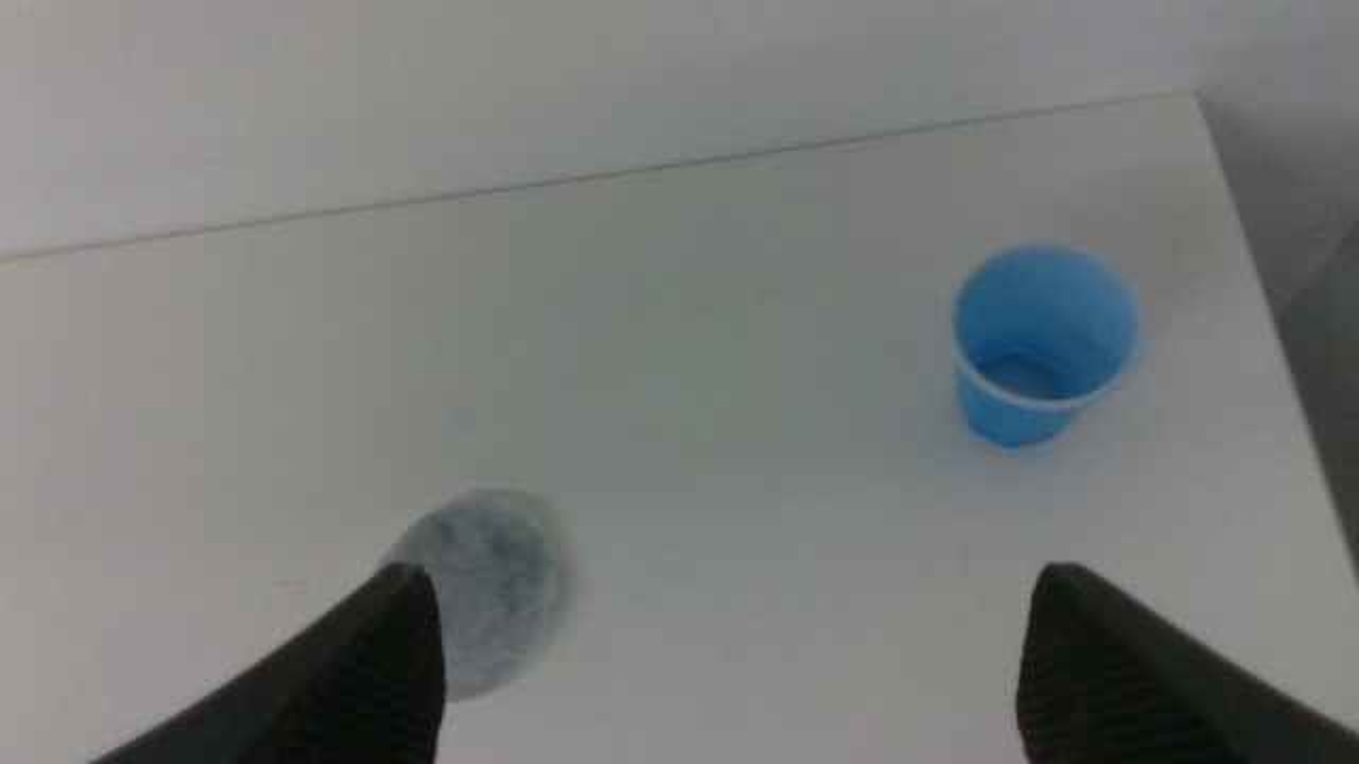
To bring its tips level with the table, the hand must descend 295 mm.
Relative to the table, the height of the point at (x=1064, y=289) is 65 mm.
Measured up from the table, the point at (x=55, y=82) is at 135 mm.
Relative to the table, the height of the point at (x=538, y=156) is 31 mm.
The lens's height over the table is 415 mm.
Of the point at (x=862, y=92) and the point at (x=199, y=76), the point at (x=862, y=92) is lower.
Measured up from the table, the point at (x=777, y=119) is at 29 mm.
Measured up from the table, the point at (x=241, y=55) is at 131 mm.
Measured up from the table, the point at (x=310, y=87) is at 106 mm.
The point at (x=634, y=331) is 0 mm above the table.
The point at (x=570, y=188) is 0 mm above the table.
